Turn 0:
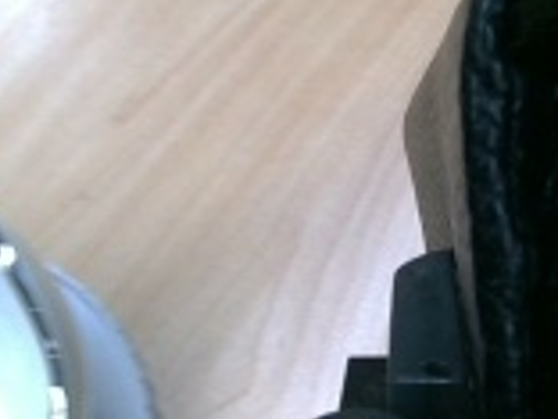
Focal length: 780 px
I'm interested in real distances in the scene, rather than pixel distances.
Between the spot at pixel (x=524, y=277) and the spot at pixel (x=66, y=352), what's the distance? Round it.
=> About 0.16 metres.
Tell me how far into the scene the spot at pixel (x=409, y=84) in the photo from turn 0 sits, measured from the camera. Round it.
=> About 0.33 metres.
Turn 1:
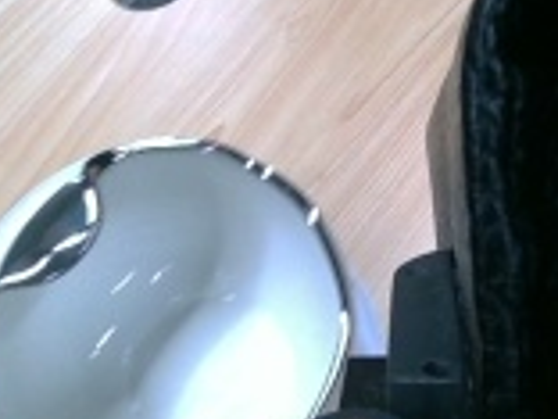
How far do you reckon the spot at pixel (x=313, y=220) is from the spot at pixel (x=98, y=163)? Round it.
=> About 0.07 metres.
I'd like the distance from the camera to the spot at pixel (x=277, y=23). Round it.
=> About 0.45 metres.
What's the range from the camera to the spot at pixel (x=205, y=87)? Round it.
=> About 0.44 metres.
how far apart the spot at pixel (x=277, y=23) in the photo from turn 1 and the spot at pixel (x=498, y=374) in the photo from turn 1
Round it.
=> About 0.40 metres.
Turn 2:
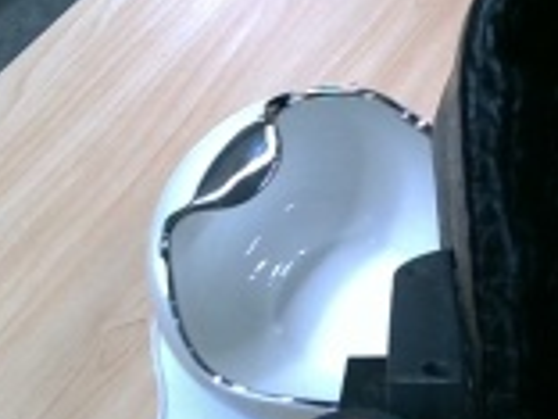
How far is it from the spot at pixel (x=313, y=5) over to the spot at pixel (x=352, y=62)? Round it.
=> About 0.05 metres.
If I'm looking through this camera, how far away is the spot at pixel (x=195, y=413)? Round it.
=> About 0.36 metres.
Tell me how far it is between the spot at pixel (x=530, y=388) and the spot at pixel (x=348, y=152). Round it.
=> About 0.27 metres.
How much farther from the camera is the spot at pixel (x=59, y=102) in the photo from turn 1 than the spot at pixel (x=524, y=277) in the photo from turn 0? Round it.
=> 0.38 metres.
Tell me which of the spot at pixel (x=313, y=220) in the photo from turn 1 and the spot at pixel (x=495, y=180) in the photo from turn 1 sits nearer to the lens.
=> The spot at pixel (x=495, y=180) in the photo from turn 1.
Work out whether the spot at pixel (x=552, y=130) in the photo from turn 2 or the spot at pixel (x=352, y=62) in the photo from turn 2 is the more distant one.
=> The spot at pixel (x=352, y=62) in the photo from turn 2.
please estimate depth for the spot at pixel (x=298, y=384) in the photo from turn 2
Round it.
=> About 0.34 metres.
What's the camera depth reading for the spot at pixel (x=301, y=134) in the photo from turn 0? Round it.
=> About 0.32 metres.
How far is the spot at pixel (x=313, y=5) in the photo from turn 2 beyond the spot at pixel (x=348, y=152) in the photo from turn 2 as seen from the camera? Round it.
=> About 0.13 metres.
